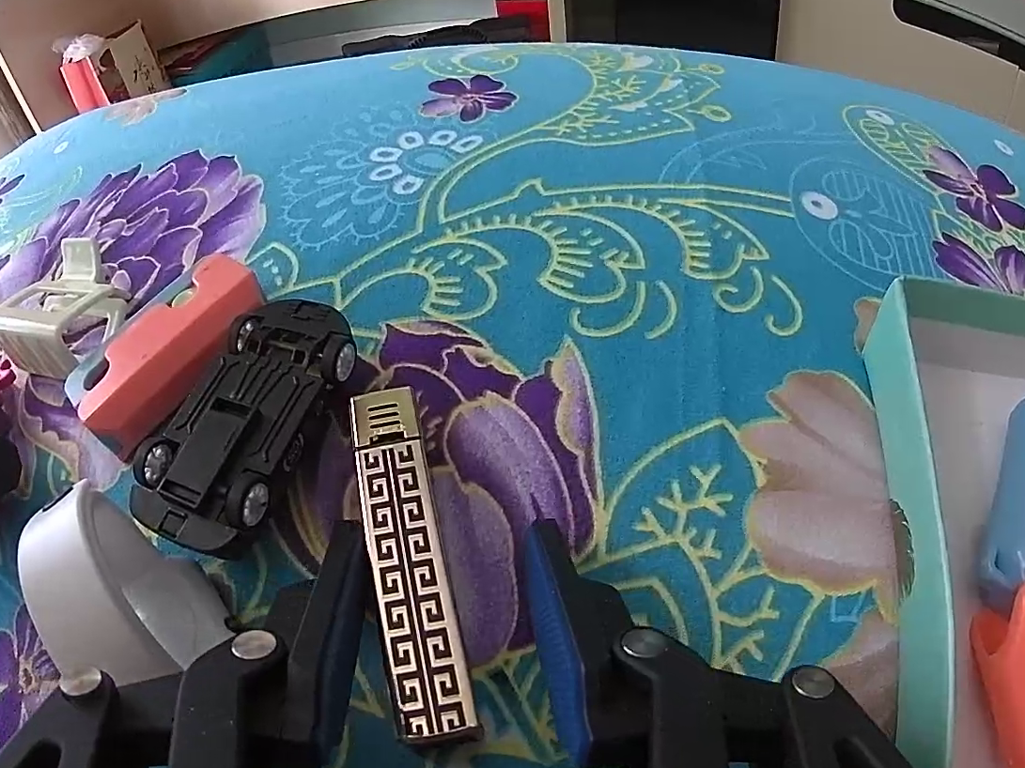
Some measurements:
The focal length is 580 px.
Were the gold patterned lighter swapped with the black car, would the gold patterned lighter move toward the right side of the frame?
no
If something is placed just right of the gold patterned lighter in the picture, is it on the side of the gold patterned lighter that faces the black car?
no
